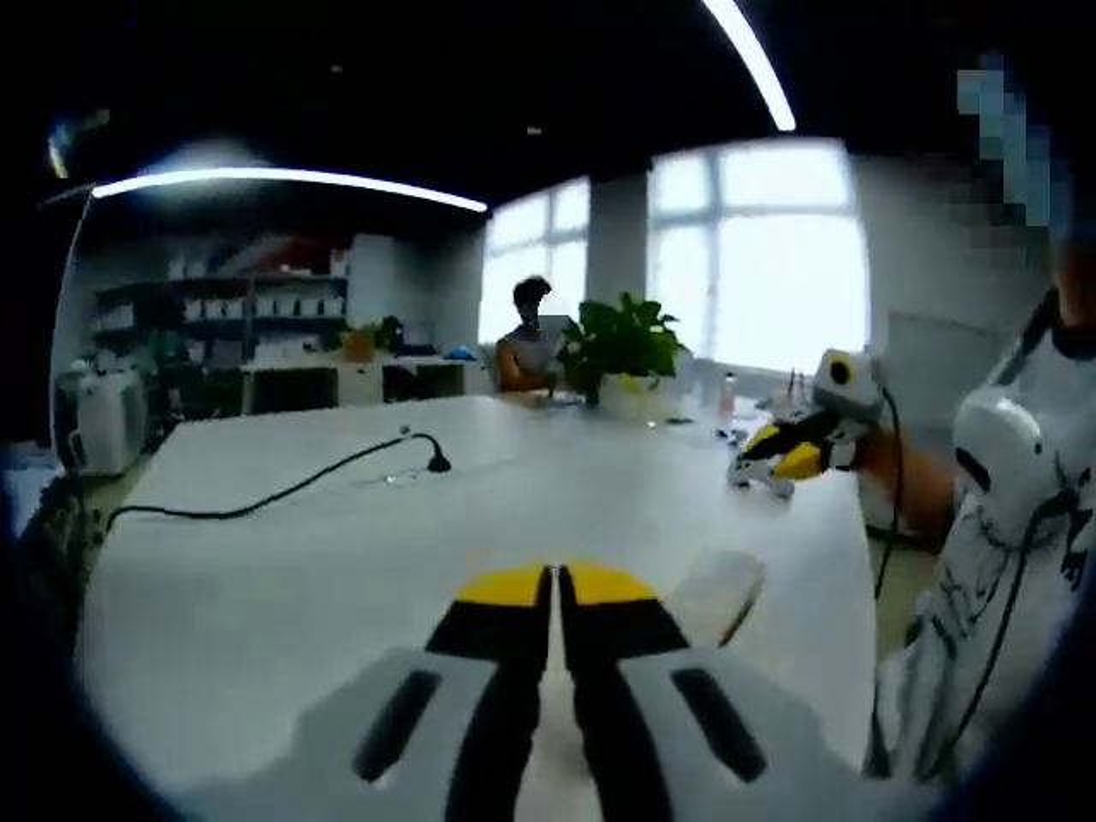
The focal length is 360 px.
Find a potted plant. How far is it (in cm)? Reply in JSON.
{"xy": [619, 355], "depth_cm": 103.4}
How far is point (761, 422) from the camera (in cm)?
115.0
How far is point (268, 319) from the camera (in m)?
3.32
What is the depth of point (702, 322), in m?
2.45
